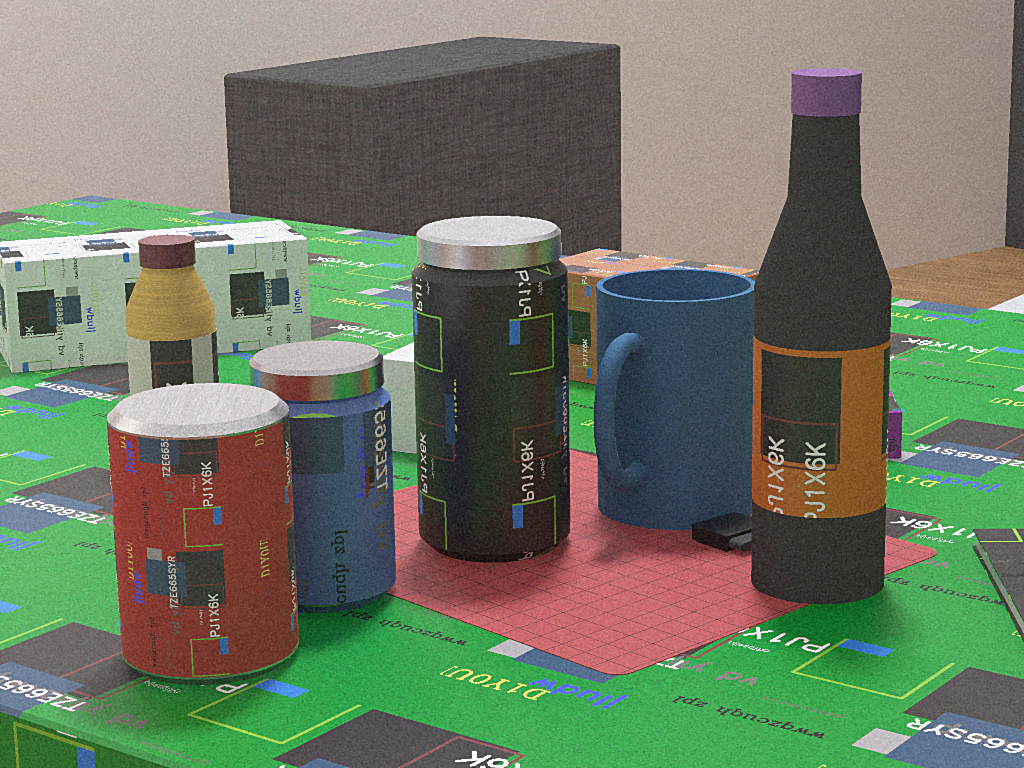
**Say which is more distant from the camera: the jar @ (336,469) or the box @ (98,277).**
the box

**Need depth of the point at (666,184) from the camera.**
13.9 ft

**For the point at (357,122) and the plug @ (725,532), whose distance to the camera is larger?**
the point at (357,122)

**More than 7.3 ft between the camera and the point at (992,185)? Return a boolean.**
true

